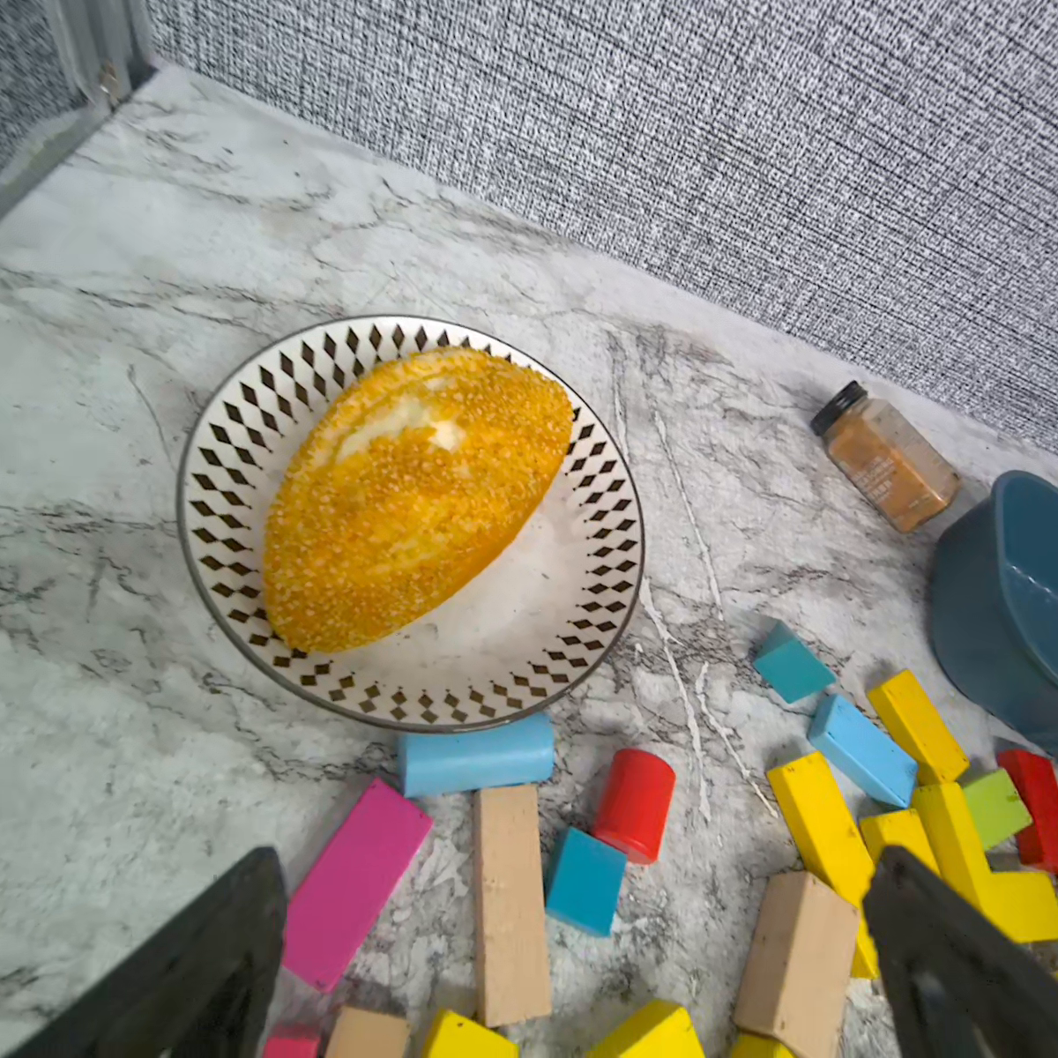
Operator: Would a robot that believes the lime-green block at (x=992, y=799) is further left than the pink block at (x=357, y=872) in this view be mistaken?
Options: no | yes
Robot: yes
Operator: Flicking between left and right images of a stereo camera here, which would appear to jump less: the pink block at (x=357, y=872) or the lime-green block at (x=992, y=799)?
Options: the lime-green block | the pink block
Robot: the lime-green block
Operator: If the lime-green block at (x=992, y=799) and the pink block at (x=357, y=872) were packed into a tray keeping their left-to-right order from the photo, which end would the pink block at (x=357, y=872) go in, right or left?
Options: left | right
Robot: left
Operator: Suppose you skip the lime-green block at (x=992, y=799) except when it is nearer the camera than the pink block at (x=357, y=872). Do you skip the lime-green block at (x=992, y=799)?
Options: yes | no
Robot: yes
